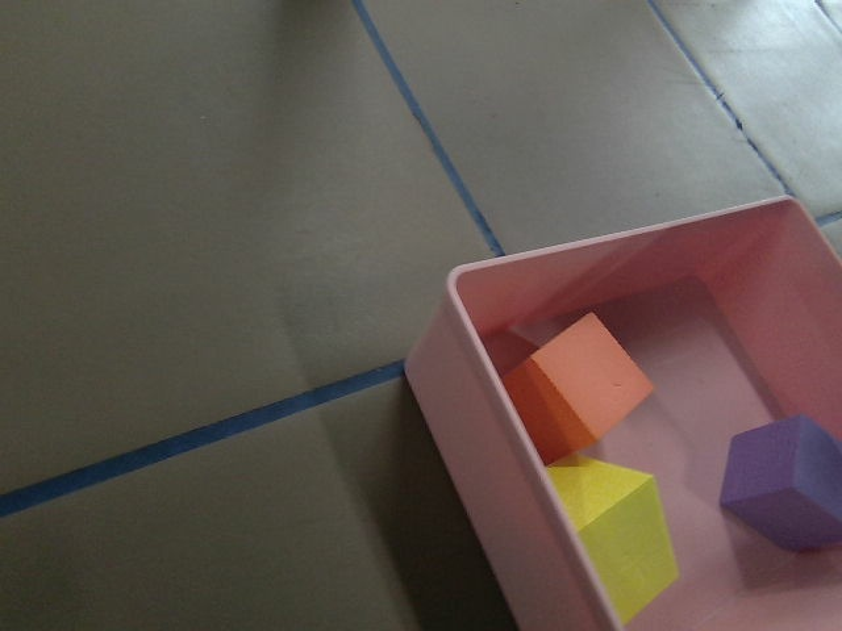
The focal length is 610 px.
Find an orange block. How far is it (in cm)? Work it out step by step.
Position in the image: (580, 384)
Opposite edges: (541, 347), (604, 431)
Size in pixels = sqrt((604 - 541)^2 + (431 - 347)^2) = 105 px
Actual size: about 6.0 cm
Depth = focal length * actual size / size in pixels = 610 * 6.0 / 105 = 34.9 cm
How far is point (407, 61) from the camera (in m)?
0.519
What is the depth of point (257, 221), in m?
0.399
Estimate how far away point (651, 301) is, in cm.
49.6
